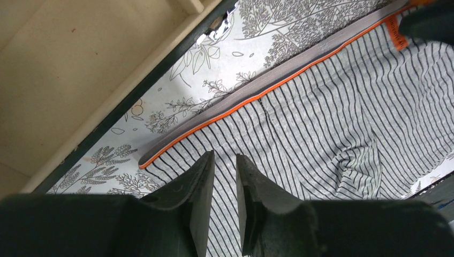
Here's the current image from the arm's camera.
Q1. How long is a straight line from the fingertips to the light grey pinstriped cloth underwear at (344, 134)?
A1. About 5.7 in

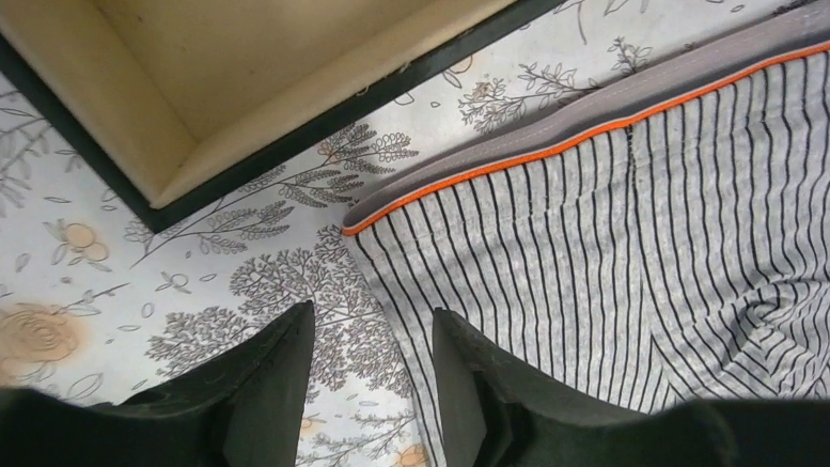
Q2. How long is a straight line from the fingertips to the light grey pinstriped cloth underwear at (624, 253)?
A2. About 4.8 in

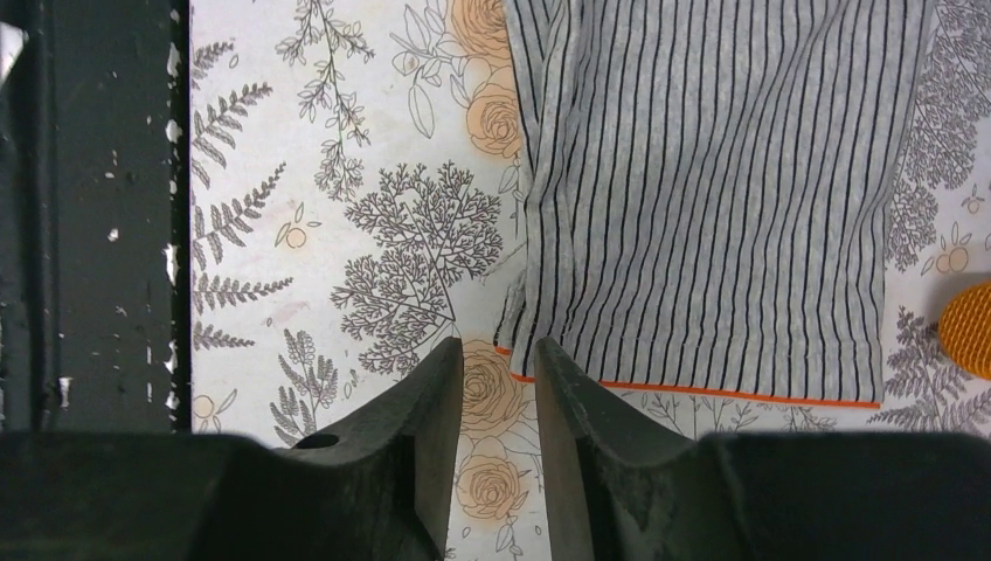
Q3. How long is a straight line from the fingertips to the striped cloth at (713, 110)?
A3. About 5.1 in

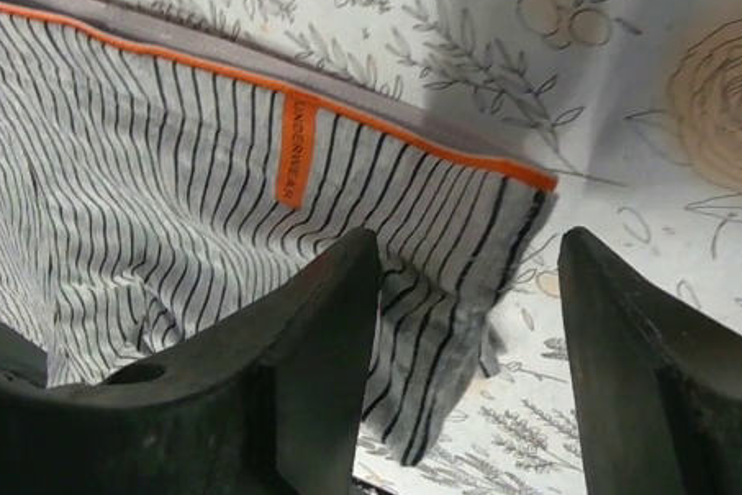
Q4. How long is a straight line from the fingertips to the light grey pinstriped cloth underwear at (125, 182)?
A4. About 5.4 in

